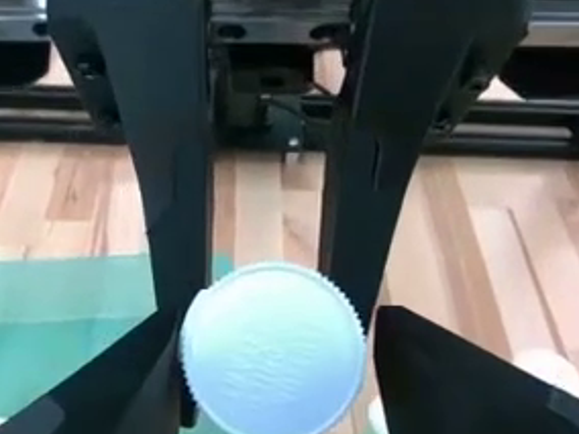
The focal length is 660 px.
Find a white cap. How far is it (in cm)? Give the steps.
Position in the image: (274, 339)
Edges: (227, 275), (321, 433)
Size in the image = √((321 - 227)² + (433 - 275)²) = 184 px
Real size ≈ 2.6 cm
Distance from the camera = focal length × real size / size in the image = 660 × 2.6 / 184 = 9.3 cm
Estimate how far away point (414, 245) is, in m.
0.607
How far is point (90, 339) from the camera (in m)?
0.527
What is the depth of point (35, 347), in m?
0.521
